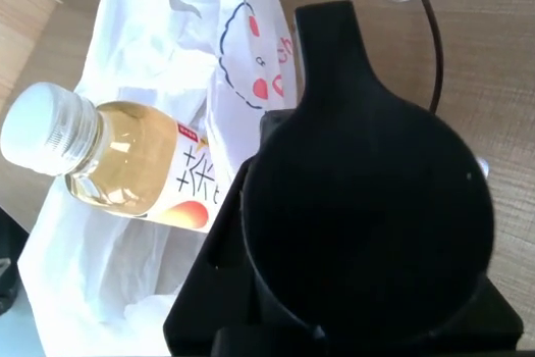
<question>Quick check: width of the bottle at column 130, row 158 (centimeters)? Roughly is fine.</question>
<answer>6 cm.</answer>
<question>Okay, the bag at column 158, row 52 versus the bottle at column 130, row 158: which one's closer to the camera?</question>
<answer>The bottle.</answer>
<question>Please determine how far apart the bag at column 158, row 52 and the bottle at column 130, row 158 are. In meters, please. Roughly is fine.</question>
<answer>0.15 m.</answer>
